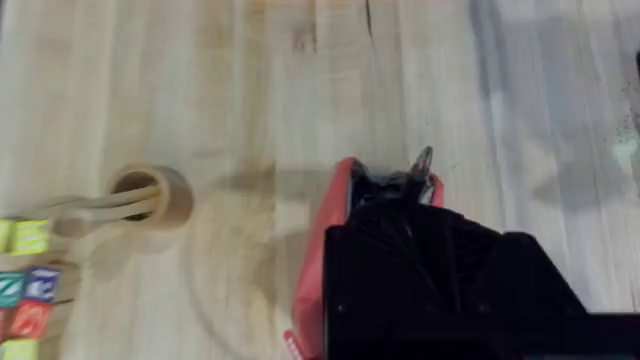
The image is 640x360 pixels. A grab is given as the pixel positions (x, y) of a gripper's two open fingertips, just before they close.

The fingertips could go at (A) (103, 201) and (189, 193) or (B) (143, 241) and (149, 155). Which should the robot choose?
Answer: B

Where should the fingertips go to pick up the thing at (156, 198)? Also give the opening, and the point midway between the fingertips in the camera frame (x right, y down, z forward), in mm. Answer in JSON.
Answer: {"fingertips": [[118, 157], [165, 238]], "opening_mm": 87, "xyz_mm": [-155, 12, 322]}

